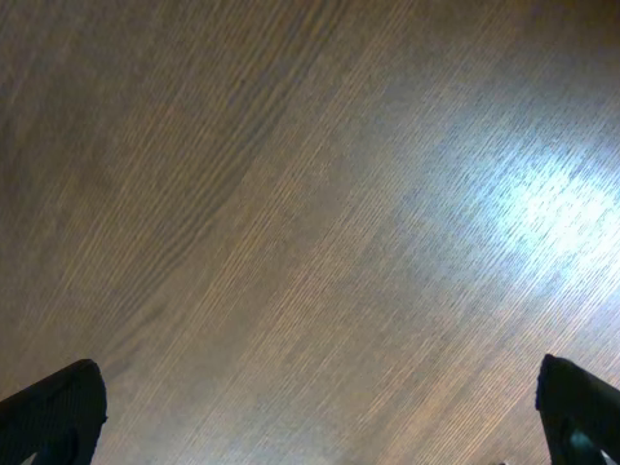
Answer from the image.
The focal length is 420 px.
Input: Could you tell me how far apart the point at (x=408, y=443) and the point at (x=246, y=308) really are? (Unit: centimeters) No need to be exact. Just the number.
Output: 18
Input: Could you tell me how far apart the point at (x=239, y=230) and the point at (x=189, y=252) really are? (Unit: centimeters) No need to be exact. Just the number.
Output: 4
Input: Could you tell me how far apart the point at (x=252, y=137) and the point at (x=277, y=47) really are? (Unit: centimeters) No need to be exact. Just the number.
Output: 6
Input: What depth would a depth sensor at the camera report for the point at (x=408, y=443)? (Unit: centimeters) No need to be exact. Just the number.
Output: 35
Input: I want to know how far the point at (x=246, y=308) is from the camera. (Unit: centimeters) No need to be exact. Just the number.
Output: 31
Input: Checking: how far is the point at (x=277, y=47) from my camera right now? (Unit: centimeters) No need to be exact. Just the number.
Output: 27
